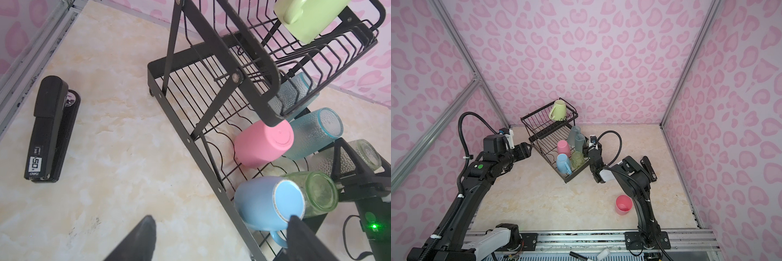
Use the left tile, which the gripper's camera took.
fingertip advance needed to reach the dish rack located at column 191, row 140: 21 centimeters
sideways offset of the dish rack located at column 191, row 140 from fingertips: 4 centimeters left
